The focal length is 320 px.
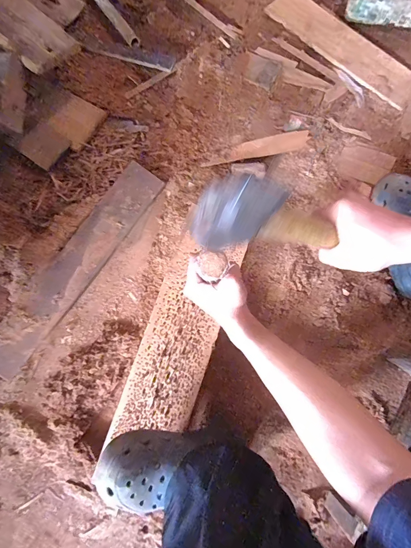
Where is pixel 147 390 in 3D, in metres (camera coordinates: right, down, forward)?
(-0.099, 0.197, 0.546)

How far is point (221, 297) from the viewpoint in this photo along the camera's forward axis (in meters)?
0.407

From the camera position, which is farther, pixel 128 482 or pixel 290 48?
pixel 290 48

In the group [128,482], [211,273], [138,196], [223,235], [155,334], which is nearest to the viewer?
[223,235]

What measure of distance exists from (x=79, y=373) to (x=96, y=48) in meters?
0.727

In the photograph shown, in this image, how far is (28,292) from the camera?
24.14 inches

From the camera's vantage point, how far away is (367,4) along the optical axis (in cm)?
73.9

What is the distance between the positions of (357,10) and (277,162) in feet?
1.377

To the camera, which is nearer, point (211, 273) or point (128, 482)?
point (211, 273)

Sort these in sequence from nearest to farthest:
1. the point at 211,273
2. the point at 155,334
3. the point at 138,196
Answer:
the point at 211,273 < the point at 155,334 < the point at 138,196

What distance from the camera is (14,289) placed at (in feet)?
2.066

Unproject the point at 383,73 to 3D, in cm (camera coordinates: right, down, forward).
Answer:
(40.6, -45.7, 73.8)

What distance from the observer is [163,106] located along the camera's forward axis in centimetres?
74.8

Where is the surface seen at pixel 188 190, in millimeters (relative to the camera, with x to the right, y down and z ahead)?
(-35, -174, 676)

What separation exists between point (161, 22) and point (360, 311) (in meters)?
0.839

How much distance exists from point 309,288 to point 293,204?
0.582 ft

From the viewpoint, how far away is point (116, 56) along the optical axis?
0.758 metres

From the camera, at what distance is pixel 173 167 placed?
696 millimetres

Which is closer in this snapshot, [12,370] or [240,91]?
[12,370]

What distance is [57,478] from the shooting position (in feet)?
1.894

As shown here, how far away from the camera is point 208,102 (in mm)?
750

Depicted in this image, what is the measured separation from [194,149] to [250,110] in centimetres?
16.3

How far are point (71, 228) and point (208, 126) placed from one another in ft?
1.241
